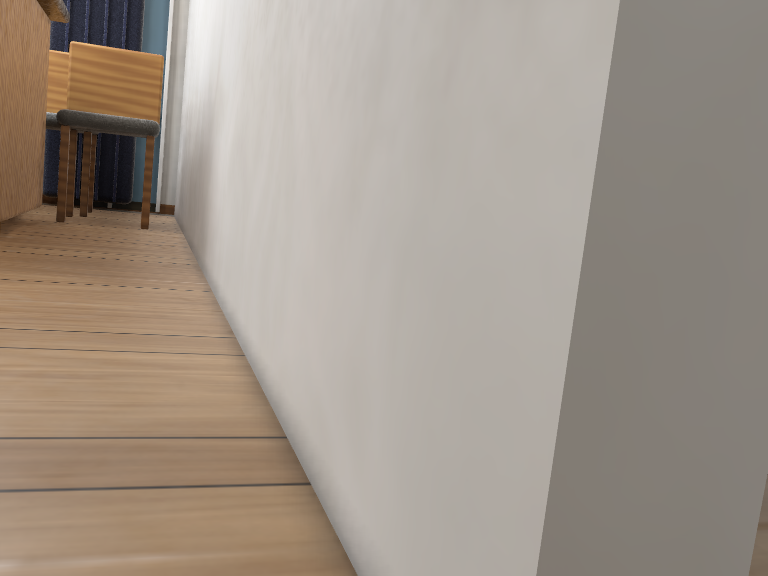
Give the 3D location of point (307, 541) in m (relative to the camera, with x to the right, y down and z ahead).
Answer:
(-0.064, 0.211, 0.605)

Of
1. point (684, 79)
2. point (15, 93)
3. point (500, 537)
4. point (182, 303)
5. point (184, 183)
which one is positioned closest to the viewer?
point (684, 79)

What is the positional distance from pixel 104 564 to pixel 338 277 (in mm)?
301

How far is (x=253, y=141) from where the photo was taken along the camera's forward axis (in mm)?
1279

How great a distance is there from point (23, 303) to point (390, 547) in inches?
46.63

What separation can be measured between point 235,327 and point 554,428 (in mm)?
1097

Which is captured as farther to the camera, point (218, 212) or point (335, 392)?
point (218, 212)

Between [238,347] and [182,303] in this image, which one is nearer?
[238,347]

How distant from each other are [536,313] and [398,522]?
8.56 inches

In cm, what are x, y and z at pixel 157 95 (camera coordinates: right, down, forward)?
(-114.5, -97.3, 368.1)

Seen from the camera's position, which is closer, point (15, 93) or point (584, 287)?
point (584, 287)

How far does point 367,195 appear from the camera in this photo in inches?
23.60

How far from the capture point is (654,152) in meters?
0.304

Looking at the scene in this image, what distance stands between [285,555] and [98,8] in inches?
167.95

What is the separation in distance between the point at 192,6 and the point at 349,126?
12.061ft

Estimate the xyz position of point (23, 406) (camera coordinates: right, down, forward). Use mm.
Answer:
(-421, 139, 851)

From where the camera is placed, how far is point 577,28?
31.6 cm

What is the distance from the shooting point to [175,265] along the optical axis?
2.241 m

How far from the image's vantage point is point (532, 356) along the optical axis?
0.334 metres

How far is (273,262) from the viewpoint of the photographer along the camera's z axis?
1.007 m

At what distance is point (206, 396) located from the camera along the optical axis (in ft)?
3.169

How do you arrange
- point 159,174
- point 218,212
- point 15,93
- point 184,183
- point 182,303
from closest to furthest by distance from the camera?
1. point 182,303
2. point 218,212
3. point 15,93
4. point 184,183
5. point 159,174

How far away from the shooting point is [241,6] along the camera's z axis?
5.258 feet
